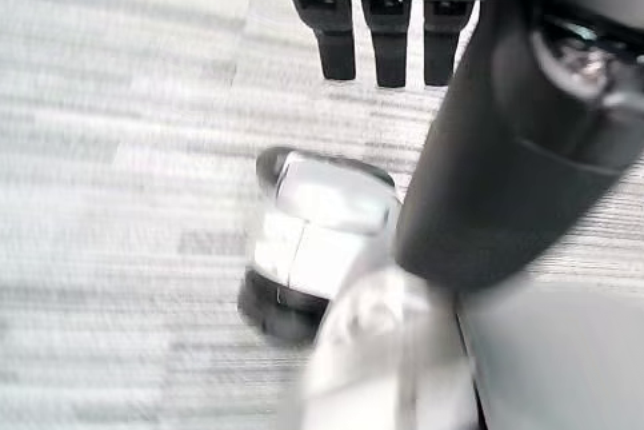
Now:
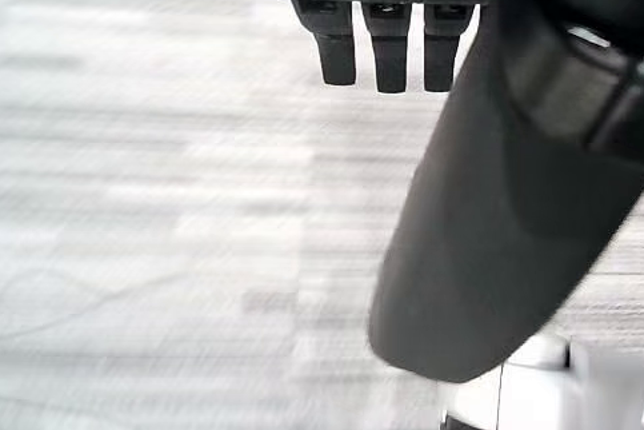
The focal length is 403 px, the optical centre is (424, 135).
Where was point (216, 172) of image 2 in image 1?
[42, 363]
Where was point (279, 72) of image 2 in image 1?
[138, 233]
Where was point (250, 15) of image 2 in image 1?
[110, 158]
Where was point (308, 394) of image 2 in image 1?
out of view
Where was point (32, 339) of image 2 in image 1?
out of view
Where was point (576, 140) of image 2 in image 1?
on the gripper
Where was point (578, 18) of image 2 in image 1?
on the gripper
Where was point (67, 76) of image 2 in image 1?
out of view
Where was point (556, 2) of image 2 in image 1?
on the gripper
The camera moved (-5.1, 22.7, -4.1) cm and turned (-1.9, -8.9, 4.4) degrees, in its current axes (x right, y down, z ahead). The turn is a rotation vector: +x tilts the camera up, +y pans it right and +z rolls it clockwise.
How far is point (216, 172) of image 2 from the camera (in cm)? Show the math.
Same point in image 1: (42, 363)
Lens distortion: small
With the camera's turn undone = (42, 363) rotated by (1.9, 8.9, -4.4) degrees = (166, 343)
Disparity in y = 343 - 172 = 171 px
Pixels from centre = 343 - 135 = 208 px
Depth = (focal length × move down - pixels from centre × move ahead) / disparity = (403 × 22.7 - 208 × (-4.1)) / 171 = (9148.1 - (-852.8)) / 171 = 10000.9 / 171 = 58.5 cm
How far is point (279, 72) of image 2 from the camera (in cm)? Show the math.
Same point in image 1: (138, 233)
Lens distortion: small
With the camera's turn undone = (138, 233) rotated by (1.9, 8.9, -4.4) degrees = (232, 228)
Disparity in y = 228 - 72 = 156 px
Pixels from centre = 228 - 135 = 93 px
Depth = (focal length × move down - pixels from centre × move ahead) / disparity = (403 × 22.7 - 93 × (-4.1)) / 156 = (9148.1 - (-381.3)) / 156 = 9529.4 / 156 = 61.1 cm
